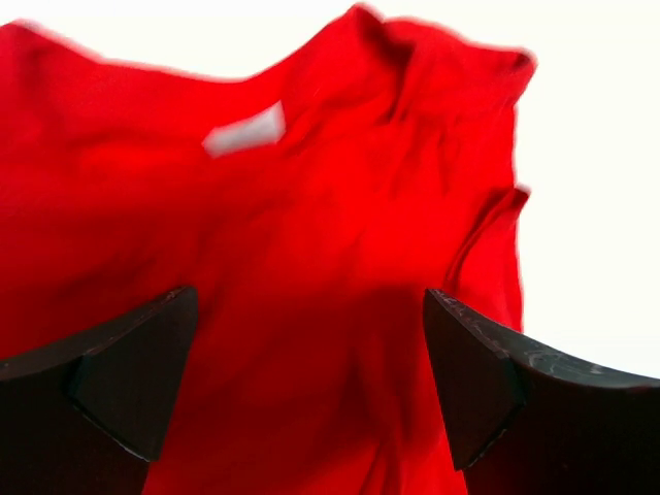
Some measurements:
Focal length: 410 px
For point (135, 172) versus point (450, 435), closer to the camera is point (450, 435).
Of point (340, 139) and point (133, 196), the camera is farther from point (340, 139).
The depth of point (373, 157) is 180 millimetres.
Looking through the camera, point (254, 65) is about 163 millimetres away.
From the lens, point (336, 422) is about 171 millimetres away.
